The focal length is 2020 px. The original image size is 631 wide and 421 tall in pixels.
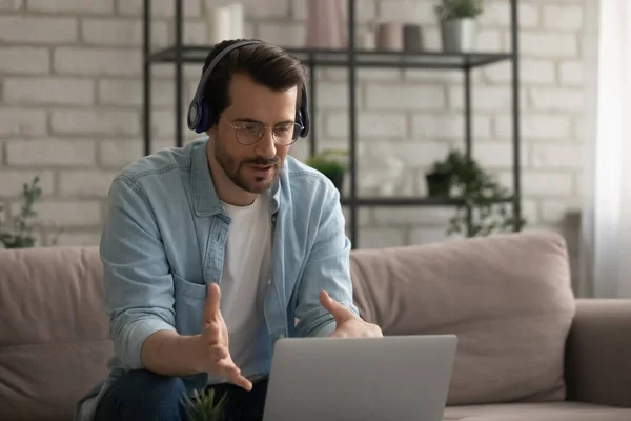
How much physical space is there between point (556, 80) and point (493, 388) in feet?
8.46

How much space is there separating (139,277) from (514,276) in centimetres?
158

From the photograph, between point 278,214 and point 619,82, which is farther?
point 619,82

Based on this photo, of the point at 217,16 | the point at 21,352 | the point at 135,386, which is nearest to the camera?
the point at 135,386

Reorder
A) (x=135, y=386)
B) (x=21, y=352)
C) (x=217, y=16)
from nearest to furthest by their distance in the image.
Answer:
(x=135, y=386), (x=21, y=352), (x=217, y=16)

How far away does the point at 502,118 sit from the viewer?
7114mm

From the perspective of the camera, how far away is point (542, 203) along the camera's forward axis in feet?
23.5

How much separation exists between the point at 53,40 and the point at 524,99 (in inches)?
70.2

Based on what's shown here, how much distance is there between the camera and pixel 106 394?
3.58 metres

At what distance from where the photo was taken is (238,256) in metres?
3.88

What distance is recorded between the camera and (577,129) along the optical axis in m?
7.23

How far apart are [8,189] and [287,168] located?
2313 mm

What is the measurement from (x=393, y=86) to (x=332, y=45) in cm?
66

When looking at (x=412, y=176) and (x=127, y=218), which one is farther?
(x=412, y=176)

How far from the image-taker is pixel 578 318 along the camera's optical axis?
4971mm

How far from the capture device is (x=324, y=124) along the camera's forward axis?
6.79 m

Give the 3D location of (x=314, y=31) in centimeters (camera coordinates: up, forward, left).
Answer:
(56, 632, 0)

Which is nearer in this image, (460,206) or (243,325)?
(243,325)

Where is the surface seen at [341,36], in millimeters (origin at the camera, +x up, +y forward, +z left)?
(554, 6426, -82)

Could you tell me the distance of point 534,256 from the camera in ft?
16.5

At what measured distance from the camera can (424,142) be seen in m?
6.98

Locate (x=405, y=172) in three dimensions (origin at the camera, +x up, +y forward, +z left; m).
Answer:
(0.13, 6.95, -0.31)

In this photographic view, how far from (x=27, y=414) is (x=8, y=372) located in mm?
105
